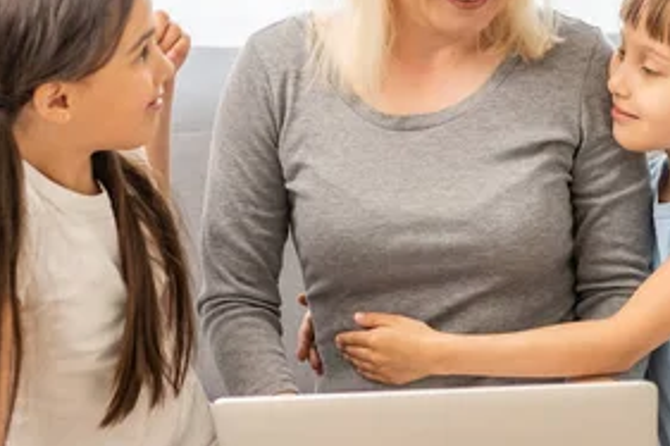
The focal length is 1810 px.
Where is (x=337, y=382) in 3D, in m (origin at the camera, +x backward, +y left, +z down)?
(-1.86, 0.00, 0.16)

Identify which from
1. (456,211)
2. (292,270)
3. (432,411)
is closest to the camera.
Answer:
(432,411)

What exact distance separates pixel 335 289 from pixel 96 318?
0.26 metres

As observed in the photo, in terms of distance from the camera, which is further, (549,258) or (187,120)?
(187,120)

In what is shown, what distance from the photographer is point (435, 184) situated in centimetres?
181

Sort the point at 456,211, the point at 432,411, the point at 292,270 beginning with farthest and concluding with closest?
the point at 292,270 → the point at 456,211 → the point at 432,411

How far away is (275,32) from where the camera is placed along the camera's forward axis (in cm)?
193

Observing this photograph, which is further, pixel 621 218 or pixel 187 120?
pixel 187 120

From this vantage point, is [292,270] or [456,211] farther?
[292,270]

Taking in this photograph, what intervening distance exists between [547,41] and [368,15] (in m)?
0.19

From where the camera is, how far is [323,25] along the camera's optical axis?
6.27 ft

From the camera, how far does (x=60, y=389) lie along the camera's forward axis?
1729 millimetres

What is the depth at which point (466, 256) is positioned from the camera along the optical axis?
5.92 ft

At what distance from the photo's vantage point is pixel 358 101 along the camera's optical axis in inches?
73.3

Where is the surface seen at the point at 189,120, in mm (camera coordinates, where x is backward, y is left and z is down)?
(-2370, 190, -134)

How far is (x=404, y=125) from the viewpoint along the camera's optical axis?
184cm

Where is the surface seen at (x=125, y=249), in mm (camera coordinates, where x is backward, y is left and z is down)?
(-1756, 203, 25)

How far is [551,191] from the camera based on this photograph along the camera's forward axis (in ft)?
5.95

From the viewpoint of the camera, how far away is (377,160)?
6.00ft

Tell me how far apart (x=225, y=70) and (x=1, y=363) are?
2.89 ft

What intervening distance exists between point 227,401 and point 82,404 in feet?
0.91

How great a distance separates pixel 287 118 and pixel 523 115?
0.81ft

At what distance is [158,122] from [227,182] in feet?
0.35
